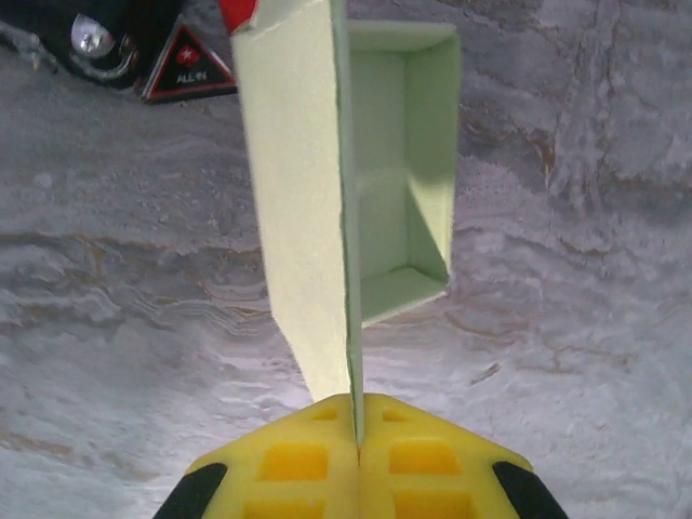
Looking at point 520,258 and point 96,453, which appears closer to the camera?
point 96,453

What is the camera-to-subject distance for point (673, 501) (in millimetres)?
290

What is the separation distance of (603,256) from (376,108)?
0.673 ft

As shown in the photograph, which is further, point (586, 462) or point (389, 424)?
point (586, 462)

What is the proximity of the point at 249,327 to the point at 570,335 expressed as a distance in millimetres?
225

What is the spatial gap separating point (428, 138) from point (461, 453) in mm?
206

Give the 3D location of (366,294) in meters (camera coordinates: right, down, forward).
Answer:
(0.009, 0.021, 0.259)

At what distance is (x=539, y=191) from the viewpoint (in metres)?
0.316

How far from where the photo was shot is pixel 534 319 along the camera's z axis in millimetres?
300

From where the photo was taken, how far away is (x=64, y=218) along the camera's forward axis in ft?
0.913

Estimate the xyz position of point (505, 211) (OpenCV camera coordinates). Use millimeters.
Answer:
(113, -36, 310)

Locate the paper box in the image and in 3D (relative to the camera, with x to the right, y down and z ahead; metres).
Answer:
(416,162), at (0.039, -0.059, 0.256)

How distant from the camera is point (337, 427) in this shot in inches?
2.96

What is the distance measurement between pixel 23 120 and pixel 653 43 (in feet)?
1.586

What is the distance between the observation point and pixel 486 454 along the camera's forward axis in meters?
0.065

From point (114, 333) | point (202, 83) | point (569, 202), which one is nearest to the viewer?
point (114, 333)

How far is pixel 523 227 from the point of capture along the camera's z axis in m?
0.310

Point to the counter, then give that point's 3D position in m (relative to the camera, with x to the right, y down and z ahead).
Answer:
(562, 324), at (0.151, 0.046, 0.302)

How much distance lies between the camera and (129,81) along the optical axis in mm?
273
